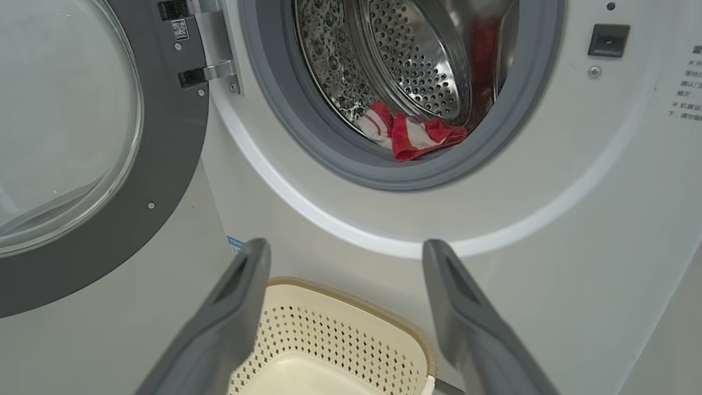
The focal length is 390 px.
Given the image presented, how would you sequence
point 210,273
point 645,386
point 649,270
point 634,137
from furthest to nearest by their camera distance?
1. point 210,273
2. point 645,386
3. point 649,270
4. point 634,137

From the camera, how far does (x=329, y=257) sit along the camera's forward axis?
1.627ft

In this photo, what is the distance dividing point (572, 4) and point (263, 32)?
28.6 cm

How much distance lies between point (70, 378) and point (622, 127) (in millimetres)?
738

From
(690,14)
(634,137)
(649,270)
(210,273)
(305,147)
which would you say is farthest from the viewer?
(210,273)

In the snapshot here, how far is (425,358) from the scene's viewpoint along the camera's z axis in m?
0.413

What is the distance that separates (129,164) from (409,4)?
1.649ft

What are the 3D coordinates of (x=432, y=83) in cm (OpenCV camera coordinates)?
(14.2, -19.8, 70.0)

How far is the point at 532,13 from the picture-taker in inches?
10.69

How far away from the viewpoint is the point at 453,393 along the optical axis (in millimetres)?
507

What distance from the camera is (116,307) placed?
0.673 meters

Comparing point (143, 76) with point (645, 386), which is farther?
point (645, 386)

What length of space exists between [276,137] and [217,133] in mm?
88

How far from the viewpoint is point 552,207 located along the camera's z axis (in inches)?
12.76

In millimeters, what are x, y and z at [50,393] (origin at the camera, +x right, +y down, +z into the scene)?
(-439, 286, 524)

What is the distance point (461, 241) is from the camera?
0.396 m

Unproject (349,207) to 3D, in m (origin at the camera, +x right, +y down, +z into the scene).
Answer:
(-0.002, 0.011, 0.461)

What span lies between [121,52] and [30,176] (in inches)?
5.37

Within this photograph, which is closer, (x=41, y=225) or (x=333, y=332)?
(x=41, y=225)

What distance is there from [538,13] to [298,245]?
14.64 inches

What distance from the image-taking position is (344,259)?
48.3 cm

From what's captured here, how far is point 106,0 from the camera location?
331mm

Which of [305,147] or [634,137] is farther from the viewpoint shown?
[305,147]
